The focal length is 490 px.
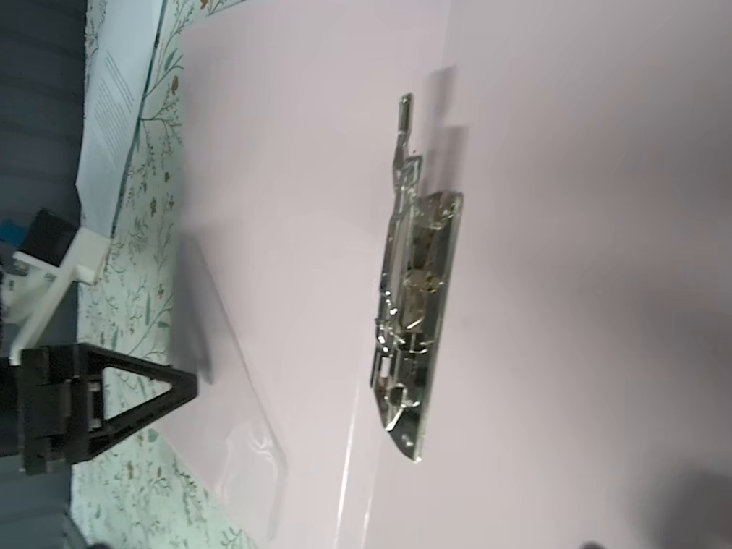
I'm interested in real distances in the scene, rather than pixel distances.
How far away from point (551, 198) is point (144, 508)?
45.6 centimetres

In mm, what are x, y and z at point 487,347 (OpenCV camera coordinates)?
(45, 26, 183)

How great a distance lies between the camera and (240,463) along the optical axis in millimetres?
314

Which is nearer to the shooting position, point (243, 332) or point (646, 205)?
point (646, 205)

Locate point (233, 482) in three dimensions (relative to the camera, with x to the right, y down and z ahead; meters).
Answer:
(-0.091, 0.132, 0.321)

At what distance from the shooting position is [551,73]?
0.171 metres

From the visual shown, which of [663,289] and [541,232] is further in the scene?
[541,232]

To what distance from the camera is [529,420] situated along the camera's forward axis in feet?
0.557

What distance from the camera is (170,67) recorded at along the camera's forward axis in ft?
1.434

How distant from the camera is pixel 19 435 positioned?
255mm

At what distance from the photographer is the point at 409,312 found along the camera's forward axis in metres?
0.212

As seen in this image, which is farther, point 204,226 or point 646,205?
point 204,226

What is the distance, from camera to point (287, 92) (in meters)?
0.292

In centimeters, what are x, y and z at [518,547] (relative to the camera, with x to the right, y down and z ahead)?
(5.3, 9.0, 17.0)

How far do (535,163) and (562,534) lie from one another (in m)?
0.117

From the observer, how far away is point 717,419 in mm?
132

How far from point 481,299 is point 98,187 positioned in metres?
0.577

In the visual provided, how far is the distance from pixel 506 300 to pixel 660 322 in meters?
0.049

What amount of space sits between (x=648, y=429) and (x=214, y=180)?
1.025ft

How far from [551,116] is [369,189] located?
0.090 meters

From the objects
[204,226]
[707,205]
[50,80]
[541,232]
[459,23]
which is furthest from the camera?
[50,80]

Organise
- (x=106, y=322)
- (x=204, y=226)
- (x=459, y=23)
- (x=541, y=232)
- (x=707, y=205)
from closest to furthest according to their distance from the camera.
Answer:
(x=707, y=205) → (x=541, y=232) → (x=459, y=23) → (x=204, y=226) → (x=106, y=322)

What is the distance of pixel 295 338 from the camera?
0.898 ft
